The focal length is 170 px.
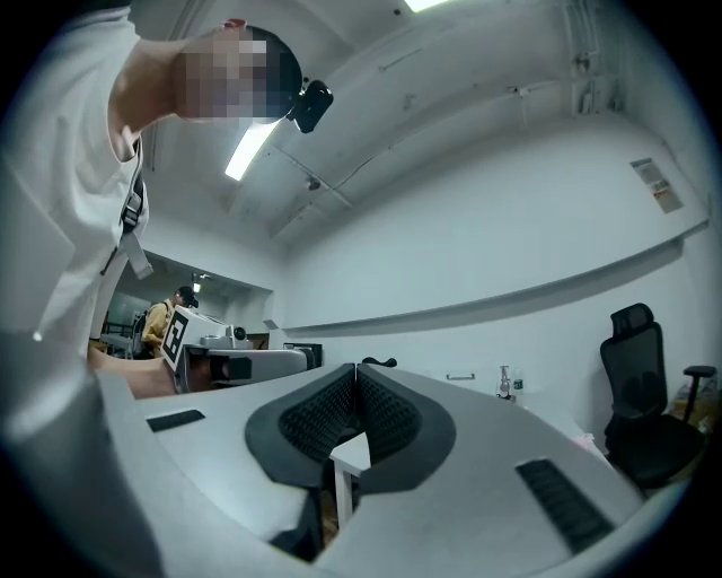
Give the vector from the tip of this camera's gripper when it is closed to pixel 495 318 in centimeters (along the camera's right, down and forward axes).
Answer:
(107.8, 20.4, 99.0)

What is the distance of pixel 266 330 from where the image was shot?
3.23 metres

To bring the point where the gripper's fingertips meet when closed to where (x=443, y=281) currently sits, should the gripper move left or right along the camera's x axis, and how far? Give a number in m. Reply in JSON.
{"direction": "right", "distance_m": 0.716}

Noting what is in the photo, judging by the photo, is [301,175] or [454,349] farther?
[301,175]

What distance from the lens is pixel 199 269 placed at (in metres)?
2.06

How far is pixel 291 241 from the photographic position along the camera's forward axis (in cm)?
326.0

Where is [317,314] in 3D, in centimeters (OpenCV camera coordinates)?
(-53.7, 39.0, 226.9)

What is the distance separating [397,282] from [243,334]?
59.23 inches

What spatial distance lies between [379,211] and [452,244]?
1.02 m

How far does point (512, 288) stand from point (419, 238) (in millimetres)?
910

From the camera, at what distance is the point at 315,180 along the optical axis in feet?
5.85

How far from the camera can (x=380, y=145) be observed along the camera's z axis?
167.0 cm

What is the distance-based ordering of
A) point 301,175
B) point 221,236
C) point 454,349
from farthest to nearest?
point 221,236 > point 301,175 > point 454,349

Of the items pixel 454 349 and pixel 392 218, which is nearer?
pixel 454 349

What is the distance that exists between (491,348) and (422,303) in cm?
66.0

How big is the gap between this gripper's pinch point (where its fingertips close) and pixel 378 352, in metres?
1.75

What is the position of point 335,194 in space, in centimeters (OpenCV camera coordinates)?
(-28.6, -121.1, 211.0)

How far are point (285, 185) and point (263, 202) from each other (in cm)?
58.3

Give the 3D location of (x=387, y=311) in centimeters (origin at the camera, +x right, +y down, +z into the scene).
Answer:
(28.8, 24.1, 159.6)

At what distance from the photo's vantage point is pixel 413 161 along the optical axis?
1717 mm

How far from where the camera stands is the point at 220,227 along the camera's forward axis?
2.36 meters

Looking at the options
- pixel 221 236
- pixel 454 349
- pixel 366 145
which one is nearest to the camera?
pixel 454 349

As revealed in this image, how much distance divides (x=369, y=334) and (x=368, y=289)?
0.50 metres

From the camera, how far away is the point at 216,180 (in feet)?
6.43

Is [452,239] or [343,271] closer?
[452,239]

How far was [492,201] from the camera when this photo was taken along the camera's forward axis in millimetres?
1137

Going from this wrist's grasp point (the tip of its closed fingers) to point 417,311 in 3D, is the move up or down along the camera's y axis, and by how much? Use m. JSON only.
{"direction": "down", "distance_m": 0.163}
